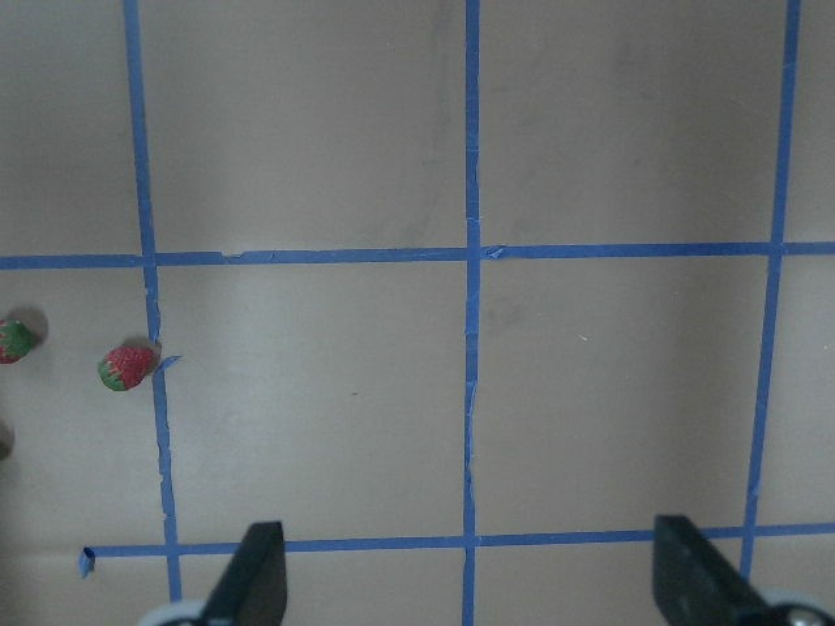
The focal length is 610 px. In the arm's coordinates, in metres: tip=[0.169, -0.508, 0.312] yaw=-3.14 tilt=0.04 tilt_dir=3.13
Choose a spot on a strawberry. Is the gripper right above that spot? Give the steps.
Strawberry: at (125, 364)
Where the gripper would land: (423, 347)
Offset right in the picture ≈ -0.218 m
Offset up in the picture ≈ -0.003 m
Picture right, in the arm's axes = (cos(yaw), sin(yaw)) = (cos(-3.14), sin(-3.14)) = (-1.000, -0.002)
Picture up, in the arm's axes = (-sin(yaw), cos(yaw)) = (0.002, -1.000)
Move = offset right × picture right + offset up × picture up = -0.218 × (-1.000, -0.002) + (-0.003) × (0.002, -1.000) = (0.218, 0.003) m
New position = tip + move = (0.169, -0.508) + (0.218, 0.003) = (0.387, -0.505) m
Length of the move = √(0.218² + 0.003²) = 0.218 m
Lined up (within 0.02 m)? 0.218 ≥ 0.02, so no
